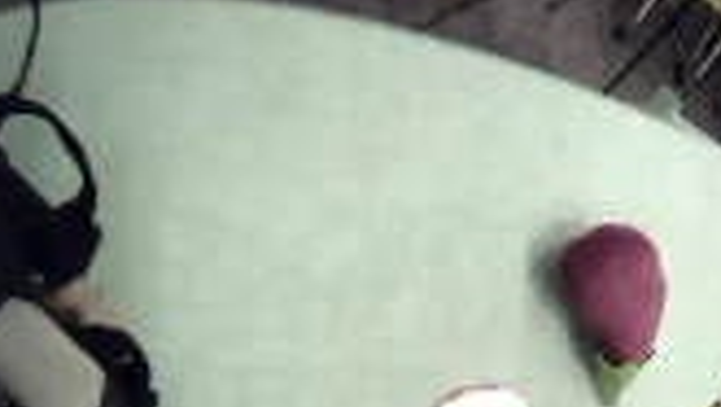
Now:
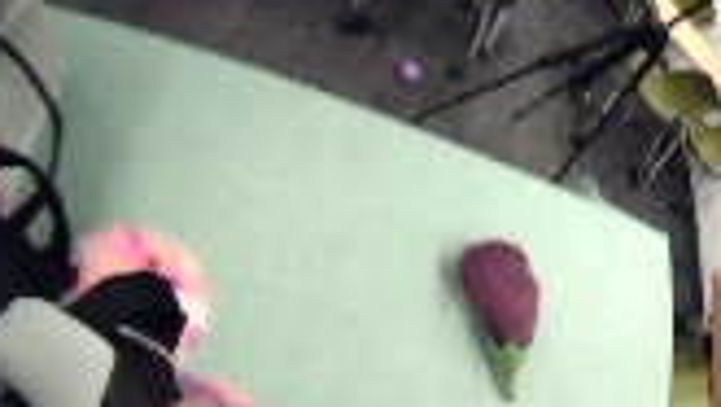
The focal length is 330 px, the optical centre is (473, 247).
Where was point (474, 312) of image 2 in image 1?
[579, 322]
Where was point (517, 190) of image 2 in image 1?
[624, 130]
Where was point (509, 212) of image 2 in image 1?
[615, 166]
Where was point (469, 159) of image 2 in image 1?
[560, 88]
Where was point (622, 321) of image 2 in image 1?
[720, 284]
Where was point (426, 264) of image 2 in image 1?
[514, 261]
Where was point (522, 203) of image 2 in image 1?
[623, 158]
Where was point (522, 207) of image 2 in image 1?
[624, 164]
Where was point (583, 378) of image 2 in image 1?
[681, 360]
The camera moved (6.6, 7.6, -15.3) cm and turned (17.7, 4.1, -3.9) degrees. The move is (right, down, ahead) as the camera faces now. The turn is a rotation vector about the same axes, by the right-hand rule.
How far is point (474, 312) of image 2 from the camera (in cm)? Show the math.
Match in image 1: (579, 322)
Lens distortion: small
Corrected for the turn = (579, 322) rotated by (-17.7, -4.1, 3.9) degrees = (556, 446)
Disparity in y = 446 − 312 = 134 px
Pixels from centre = 446 − 247 = 199 px
Depth = (focal length × move down − pixels from centre × move ahead) / disparity = (330 × 7.6 − 199 × (-15.3)) / 134 = (2508 − (-3044.7)) / 134 = 5552.7 / 134 = 41.4 cm
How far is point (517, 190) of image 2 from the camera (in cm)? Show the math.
Match in image 1: (624, 130)
Lens distortion: too large to triangulate
Estimated depth ≈ 48.5 cm
